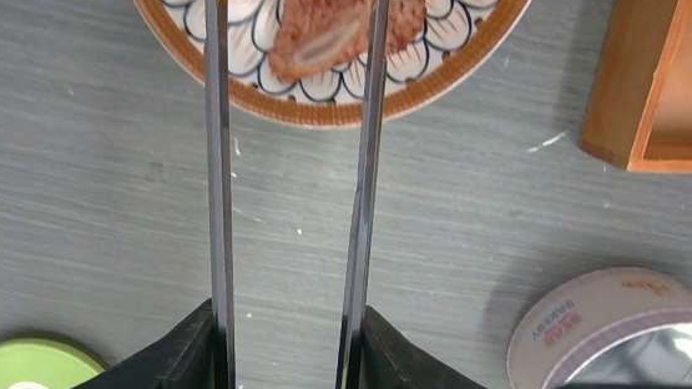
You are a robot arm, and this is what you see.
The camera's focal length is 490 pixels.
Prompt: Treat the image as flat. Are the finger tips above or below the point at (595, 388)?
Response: In the image, the finger tips are above the point at (595, 388).

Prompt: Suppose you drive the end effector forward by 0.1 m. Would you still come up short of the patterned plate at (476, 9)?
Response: Yes.

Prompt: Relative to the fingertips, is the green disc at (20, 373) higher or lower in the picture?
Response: The green disc at (20, 373) is lower in the picture.

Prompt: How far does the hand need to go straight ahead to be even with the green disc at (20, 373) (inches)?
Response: To be level with the green disc at (20, 373), the gripper must still advance 2.9 in.

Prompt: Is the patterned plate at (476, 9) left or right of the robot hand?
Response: The lateral correction needed for the patterned plate at (476, 9) is to the right.

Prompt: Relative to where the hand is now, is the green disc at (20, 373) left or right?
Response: Relative to the end effector, the green disc at (20, 373) falls on the left.

